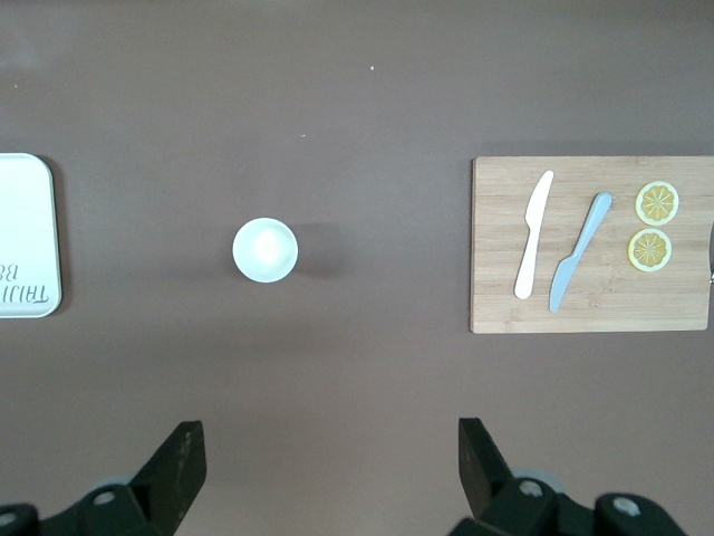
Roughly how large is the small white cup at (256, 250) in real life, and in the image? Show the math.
Actual size ≈ 7.6 cm
Endpoints: (232, 250), (297, 250)
Size in the image = 297 - 232 = 65 px
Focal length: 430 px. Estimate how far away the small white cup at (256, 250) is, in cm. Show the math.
Distance = focal length · actual size / size in the image = 430 · 7.6 / 65 = 50.3 cm
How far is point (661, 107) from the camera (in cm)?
57.4
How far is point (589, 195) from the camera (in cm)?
57.0
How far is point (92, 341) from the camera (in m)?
0.60
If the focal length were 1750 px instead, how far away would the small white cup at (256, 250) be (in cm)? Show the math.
Distance = focal length · actual size / size in the image = 1750 · 7.6 / 65 = 204.6 cm
